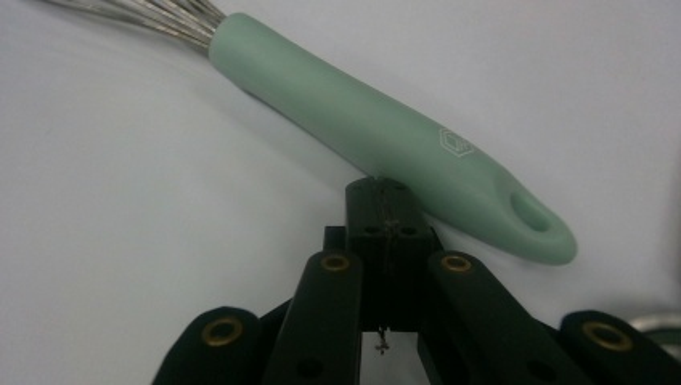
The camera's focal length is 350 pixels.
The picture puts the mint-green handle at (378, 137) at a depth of 8.9 cm.
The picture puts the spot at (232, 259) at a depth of 11.0 cm.
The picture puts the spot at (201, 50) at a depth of 13.7 cm.
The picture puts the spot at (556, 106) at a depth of 13.2 cm.
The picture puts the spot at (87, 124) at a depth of 12.7 cm.
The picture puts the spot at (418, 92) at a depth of 13.3 cm.
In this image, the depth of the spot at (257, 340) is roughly 5.6 cm.
